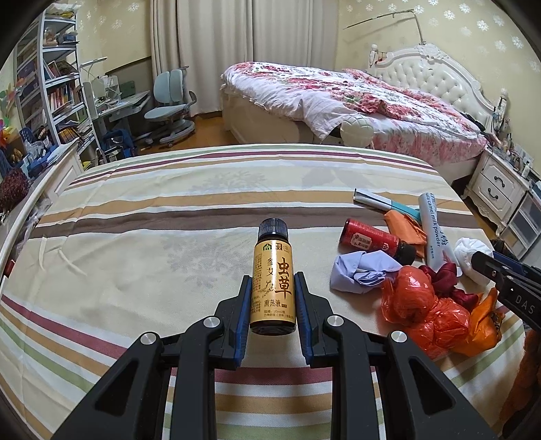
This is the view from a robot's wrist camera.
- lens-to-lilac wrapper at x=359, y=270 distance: 6 in
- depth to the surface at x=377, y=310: 5 in
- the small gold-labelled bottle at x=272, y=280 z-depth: 4 in
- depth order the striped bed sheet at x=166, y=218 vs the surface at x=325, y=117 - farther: the surface at x=325, y=117
